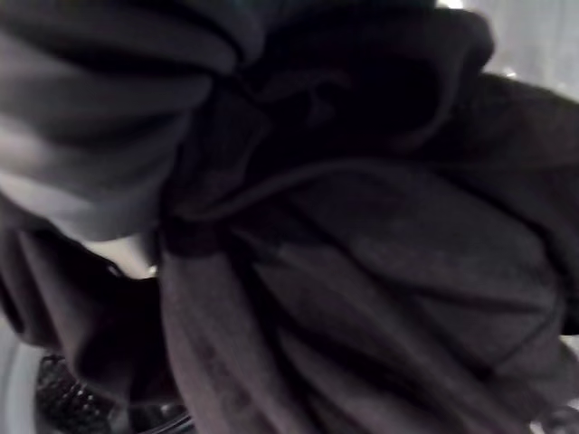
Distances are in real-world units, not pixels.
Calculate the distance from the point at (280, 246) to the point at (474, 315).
2.2 inches
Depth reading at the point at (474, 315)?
3.1 inches
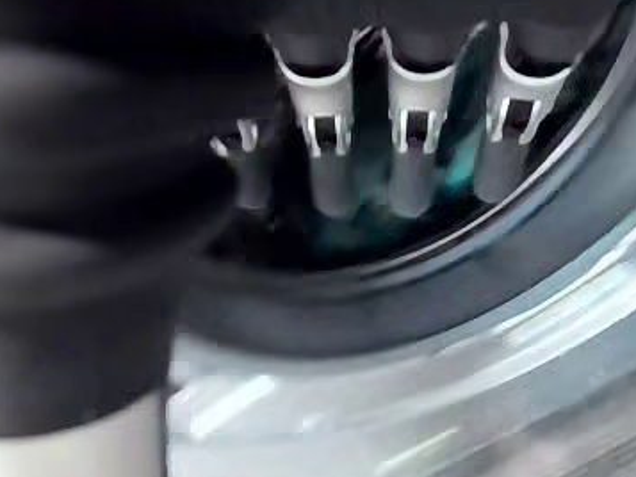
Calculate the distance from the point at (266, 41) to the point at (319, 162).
3.7 inches
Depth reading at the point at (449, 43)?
5.2 inches
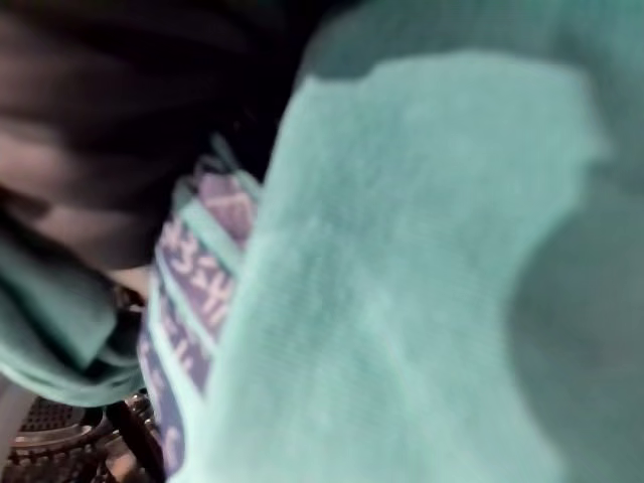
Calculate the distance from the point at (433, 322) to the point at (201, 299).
1.8 inches
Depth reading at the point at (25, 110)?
2.4 inches
